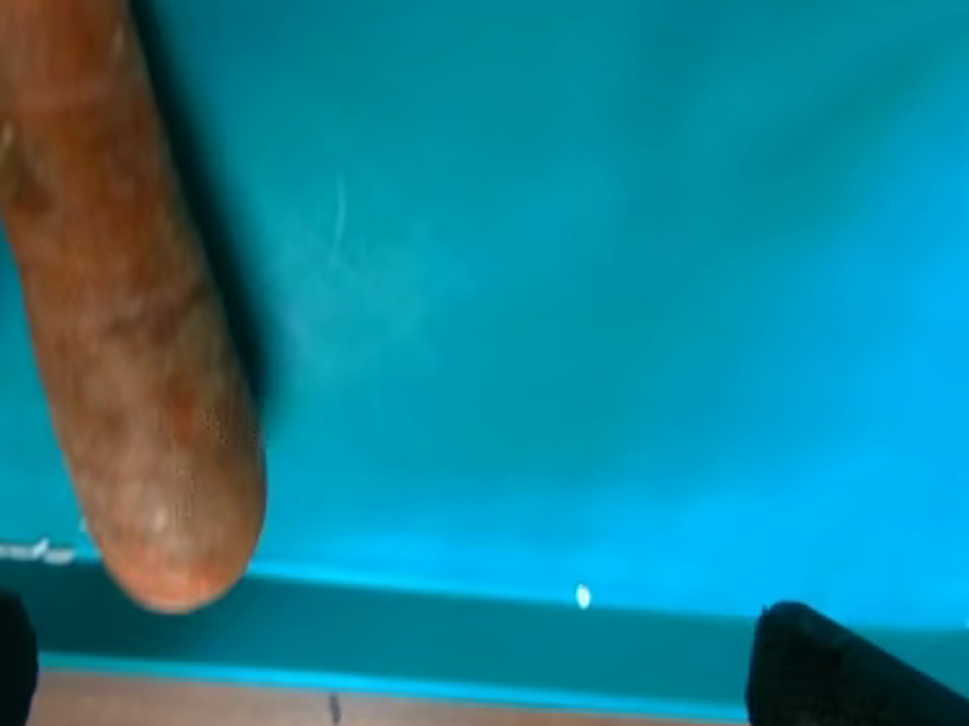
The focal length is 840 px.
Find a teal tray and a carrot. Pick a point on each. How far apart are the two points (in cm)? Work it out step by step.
Teal tray: at (698, 164), depth ~ 11.1 cm
Carrot: at (138, 363), depth ~ 10.5 cm
Offset across the image ~ 7.7 cm
Depth offset = 11.1 - 10.5 = 0.6 cm
Distance = sqrt(offset across the image**2 + depth offset**2) = sqrt(7.7**2 + 0.6**2) = 7.7 cm
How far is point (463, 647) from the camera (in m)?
0.168
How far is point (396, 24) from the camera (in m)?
0.101
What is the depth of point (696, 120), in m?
0.108
